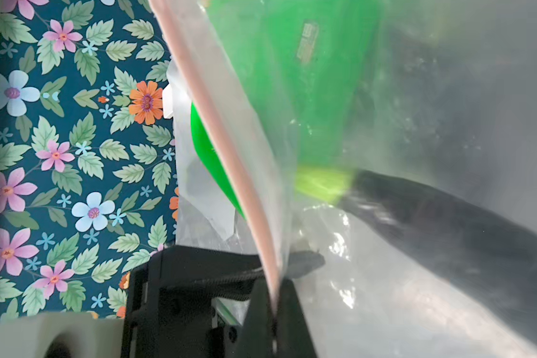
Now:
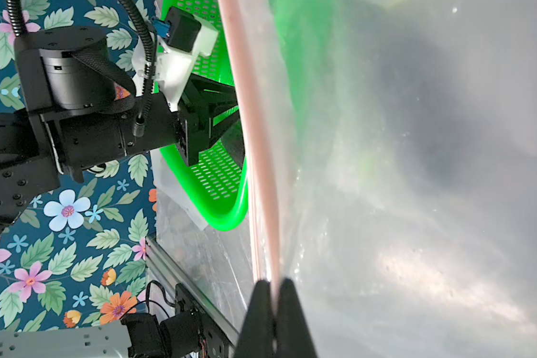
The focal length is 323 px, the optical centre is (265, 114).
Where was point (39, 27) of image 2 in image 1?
[81, 36]
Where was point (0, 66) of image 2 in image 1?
[44, 71]
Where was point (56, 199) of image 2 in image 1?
[84, 200]
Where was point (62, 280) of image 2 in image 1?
[83, 280]
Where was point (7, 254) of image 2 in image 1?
[35, 250]
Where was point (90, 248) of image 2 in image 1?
[111, 251]
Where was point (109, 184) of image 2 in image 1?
[133, 189]
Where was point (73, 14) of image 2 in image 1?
[113, 25]
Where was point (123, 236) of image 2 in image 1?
[142, 242]
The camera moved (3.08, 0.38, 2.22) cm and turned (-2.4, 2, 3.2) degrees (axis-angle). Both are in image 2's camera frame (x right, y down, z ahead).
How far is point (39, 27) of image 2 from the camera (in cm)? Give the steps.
Match in image 1: (81, 36)
Lens distortion: small, but non-square pixels can throw off triangulation
Estimated depth ~ 69.2 cm
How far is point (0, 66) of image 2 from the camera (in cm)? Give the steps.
Match in image 1: (44, 71)
Lens distortion: small
Without the rotation = (44, 71) rotated by (2.4, -2, -3.2) degrees = (23, 69)
Disparity in x = 23 - 0 = 23 px
Pixels from centre = 23 - 265 = -242 px
Depth = (focal length * move right - pixels from centre * move ahead) / disparity = (323 * 3.08 - (-242) * 2.22) / 23 = (994.84 - (-537.24)) / 23 = 1532.08 / 23 = 66.6 cm
